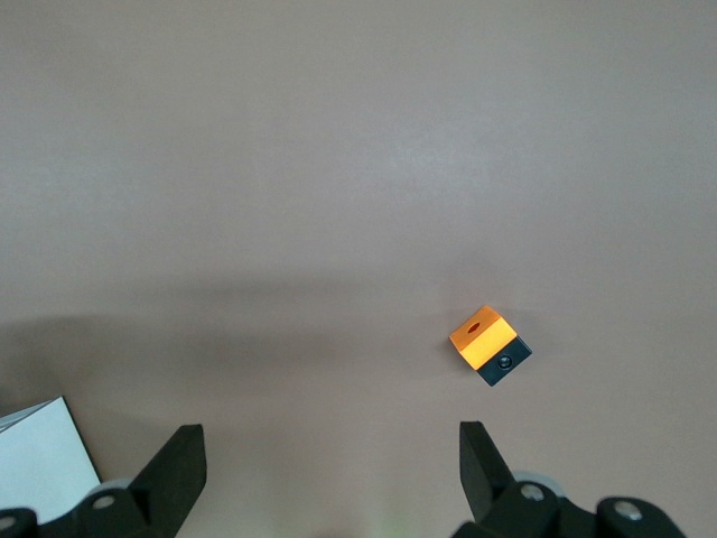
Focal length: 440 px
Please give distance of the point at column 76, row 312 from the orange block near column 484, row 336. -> 58.3 centimetres
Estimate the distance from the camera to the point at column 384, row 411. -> 65.2 centimetres
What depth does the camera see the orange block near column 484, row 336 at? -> 55.5 centimetres
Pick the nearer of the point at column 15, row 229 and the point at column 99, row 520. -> the point at column 99, row 520
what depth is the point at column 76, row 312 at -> 63.4 centimetres
